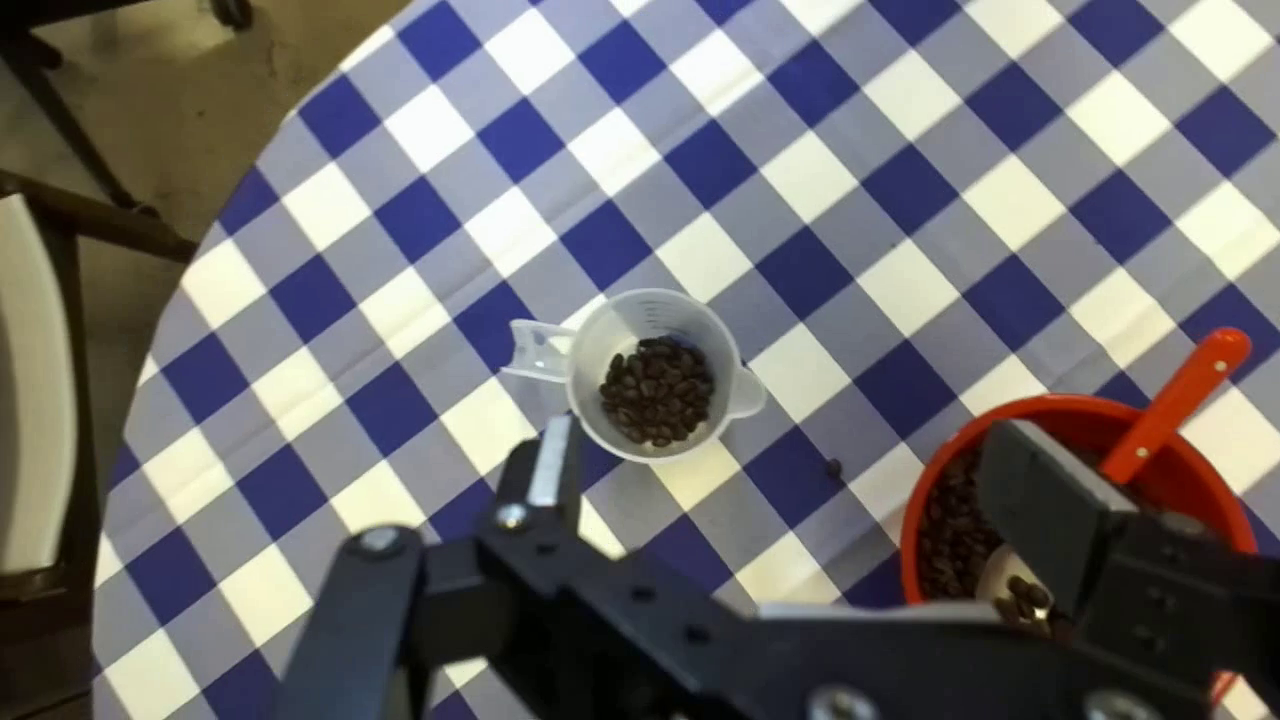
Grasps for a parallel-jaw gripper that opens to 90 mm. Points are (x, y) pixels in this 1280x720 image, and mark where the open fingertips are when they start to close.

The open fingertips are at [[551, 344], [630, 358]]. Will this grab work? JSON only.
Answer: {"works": true}

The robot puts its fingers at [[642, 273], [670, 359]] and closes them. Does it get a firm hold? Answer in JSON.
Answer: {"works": true}

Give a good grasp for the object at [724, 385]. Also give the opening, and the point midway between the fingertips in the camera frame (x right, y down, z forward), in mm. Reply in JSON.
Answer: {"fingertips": [[635, 382], [770, 420]], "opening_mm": 81, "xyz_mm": [37, 24, 422]}

